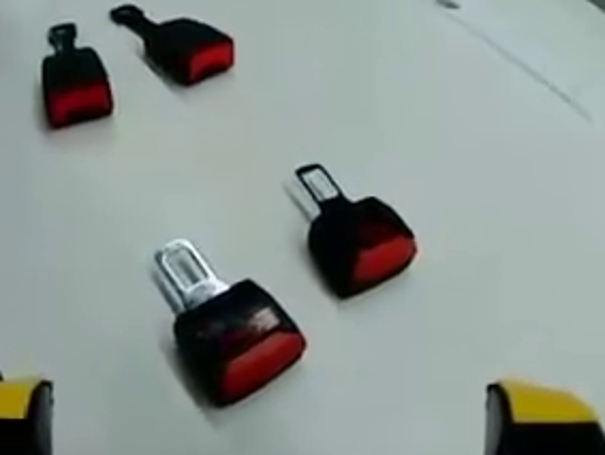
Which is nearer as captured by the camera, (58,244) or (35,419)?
(35,419)

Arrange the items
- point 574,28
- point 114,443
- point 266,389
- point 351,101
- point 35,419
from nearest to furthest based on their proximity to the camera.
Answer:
1. point 35,419
2. point 114,443
3. point 266,389
4. point 351,101
5. point 574,28

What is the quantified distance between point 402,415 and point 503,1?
0.662 meters

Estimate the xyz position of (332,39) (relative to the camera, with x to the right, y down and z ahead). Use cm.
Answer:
(3.3, -18.3, 41.6)

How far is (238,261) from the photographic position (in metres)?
0.251

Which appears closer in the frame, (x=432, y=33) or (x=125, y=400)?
(x=125, y=400)

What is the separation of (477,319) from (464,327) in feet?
0.038

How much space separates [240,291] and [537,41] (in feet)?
1.847

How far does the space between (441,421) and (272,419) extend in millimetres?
89

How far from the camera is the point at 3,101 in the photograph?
0.294 meters

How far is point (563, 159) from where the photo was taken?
375 mm

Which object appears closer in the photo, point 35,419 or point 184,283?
point 35,419

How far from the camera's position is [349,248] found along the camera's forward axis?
240mm

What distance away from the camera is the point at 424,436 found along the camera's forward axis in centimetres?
20.9

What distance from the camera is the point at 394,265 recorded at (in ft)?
0.823

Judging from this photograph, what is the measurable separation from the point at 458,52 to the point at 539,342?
33.1 centimetres

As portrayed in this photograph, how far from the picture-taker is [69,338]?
20.4 cm

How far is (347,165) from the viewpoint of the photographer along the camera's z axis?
31.3cm

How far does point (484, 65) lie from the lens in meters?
0.449

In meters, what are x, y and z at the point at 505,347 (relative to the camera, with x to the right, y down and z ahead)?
(0.124, 0.073, 0.248)

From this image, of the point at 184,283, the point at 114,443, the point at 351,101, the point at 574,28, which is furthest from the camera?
the point at 574,28

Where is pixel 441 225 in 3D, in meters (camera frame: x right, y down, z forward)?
(0.094, 0.000, 0.296)

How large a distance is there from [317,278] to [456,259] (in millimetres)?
95
